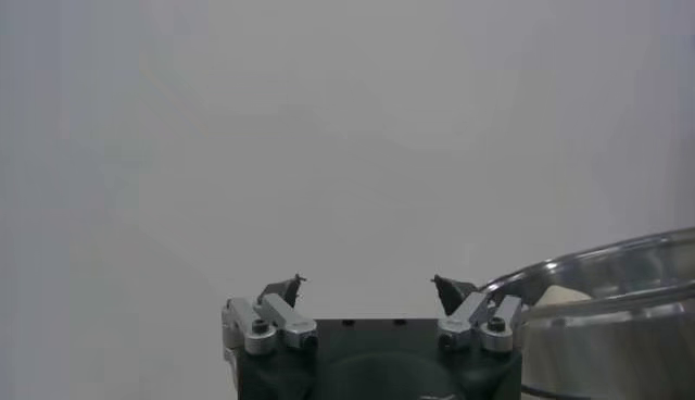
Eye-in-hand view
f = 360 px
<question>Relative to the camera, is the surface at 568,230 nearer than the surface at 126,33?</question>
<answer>no</answer>
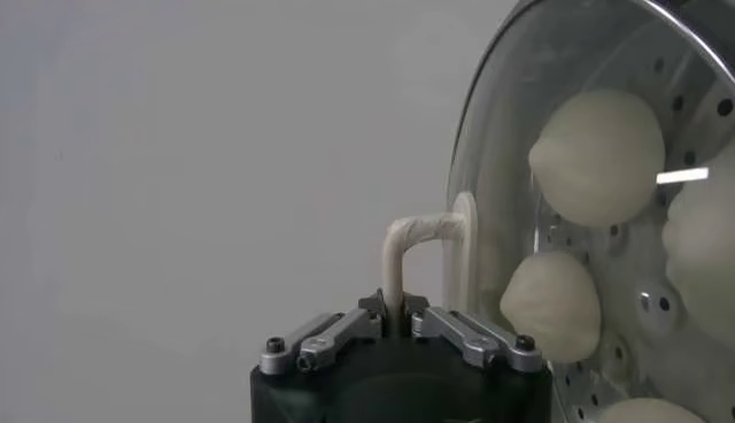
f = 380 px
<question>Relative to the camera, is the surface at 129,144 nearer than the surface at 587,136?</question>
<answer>no</answer>
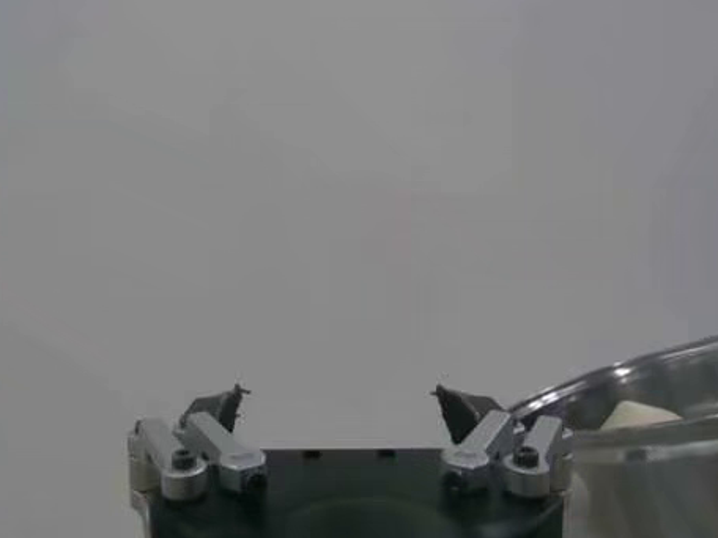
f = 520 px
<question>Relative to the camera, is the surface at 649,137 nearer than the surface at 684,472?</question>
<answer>no</answer>
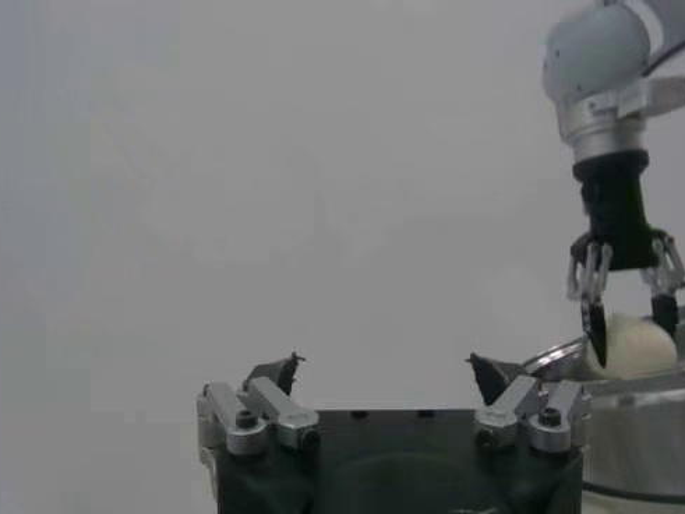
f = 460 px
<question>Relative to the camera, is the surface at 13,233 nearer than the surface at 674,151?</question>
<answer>yes</answer>
